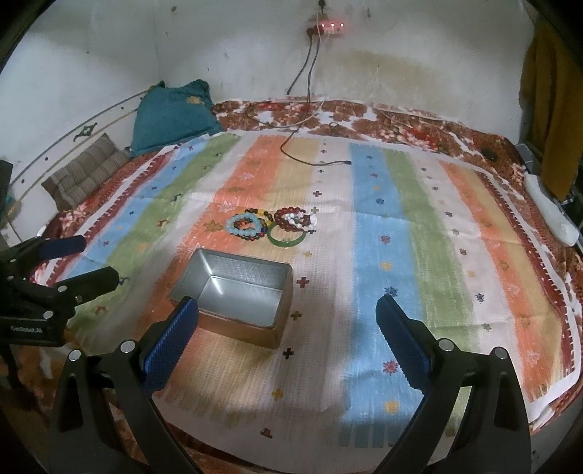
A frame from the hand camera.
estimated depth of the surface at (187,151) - 68.2 centimeters
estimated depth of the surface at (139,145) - 71.5 centimeters
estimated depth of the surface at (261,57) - 82.3 centimeters
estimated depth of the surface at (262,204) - 47.3 centimeters
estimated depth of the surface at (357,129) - 77.7 centimeters
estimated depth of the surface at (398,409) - 18.5 centimeters
